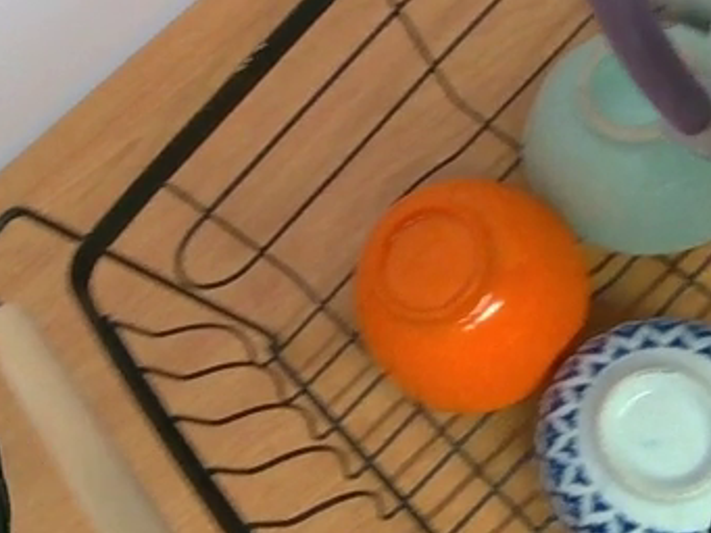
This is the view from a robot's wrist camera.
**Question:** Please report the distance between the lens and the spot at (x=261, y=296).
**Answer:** about 48.5 cm

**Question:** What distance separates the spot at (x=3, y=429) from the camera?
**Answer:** about 53.0 cm

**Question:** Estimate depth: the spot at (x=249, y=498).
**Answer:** about 45.1 cm

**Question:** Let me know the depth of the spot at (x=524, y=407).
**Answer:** about 40.9 cm

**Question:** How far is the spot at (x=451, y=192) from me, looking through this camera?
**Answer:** about 37.5 cm

